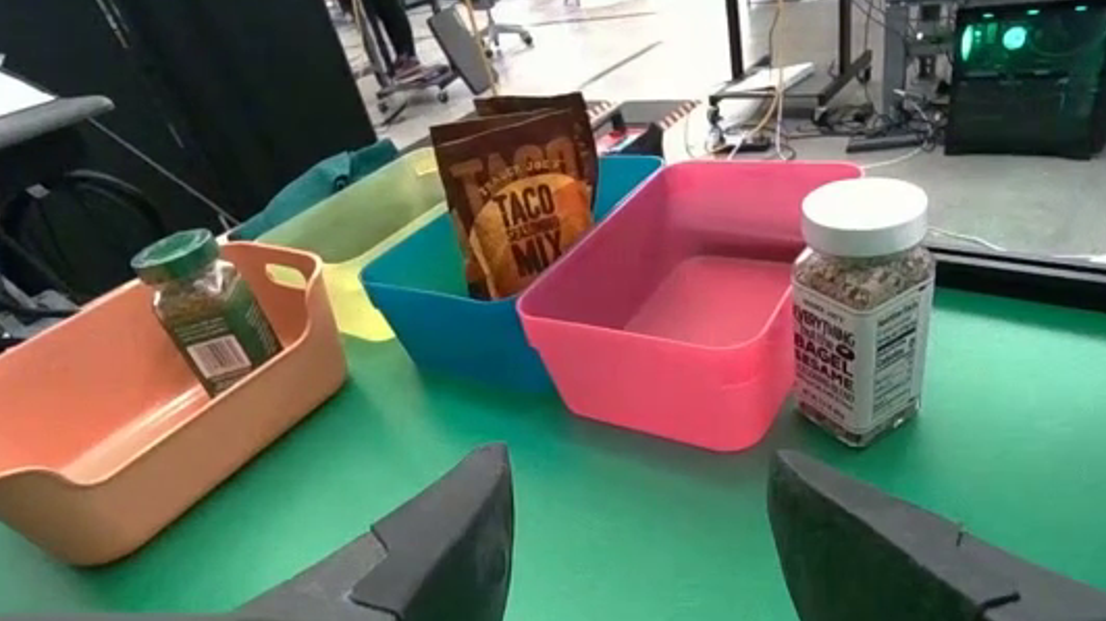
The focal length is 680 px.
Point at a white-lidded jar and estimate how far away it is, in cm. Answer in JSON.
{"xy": [861, 275], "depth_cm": 25.7}
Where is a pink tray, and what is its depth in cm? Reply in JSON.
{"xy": [653, 314], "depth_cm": 42.0}
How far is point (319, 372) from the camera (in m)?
0.403
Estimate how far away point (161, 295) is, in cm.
38.0
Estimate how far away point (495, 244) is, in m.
0.406
